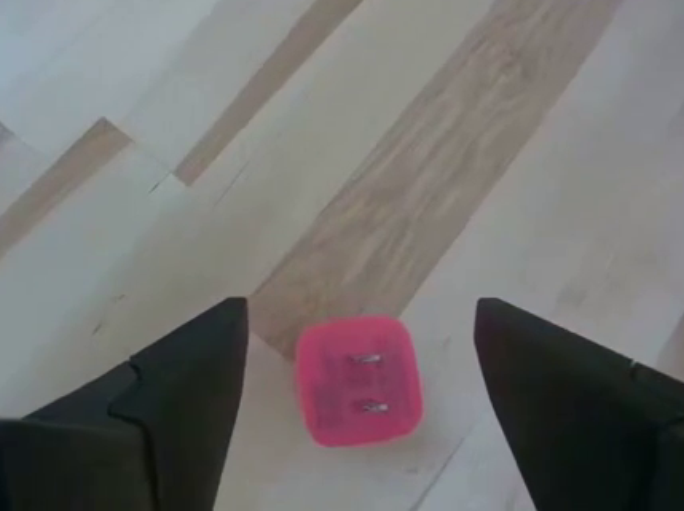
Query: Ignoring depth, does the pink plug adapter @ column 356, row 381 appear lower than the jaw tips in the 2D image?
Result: yes
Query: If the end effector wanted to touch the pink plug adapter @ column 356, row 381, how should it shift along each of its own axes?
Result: right 0.001 m / down 0.034 m / forward 0.023 m
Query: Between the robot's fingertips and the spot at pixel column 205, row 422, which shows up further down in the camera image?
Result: the spot at pixel column 205, row 422
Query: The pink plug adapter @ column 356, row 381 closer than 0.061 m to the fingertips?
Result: yes
